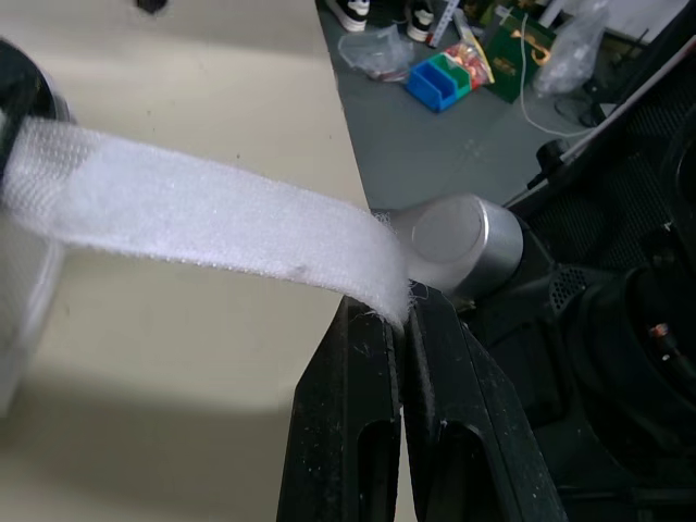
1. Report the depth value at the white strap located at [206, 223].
2.5 inches.
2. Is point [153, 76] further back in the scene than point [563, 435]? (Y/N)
N.
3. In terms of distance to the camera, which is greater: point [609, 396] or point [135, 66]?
Point [609, 396].
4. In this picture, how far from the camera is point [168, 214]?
2.5 inches.
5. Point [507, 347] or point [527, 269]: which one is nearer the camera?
Point [507, 347].
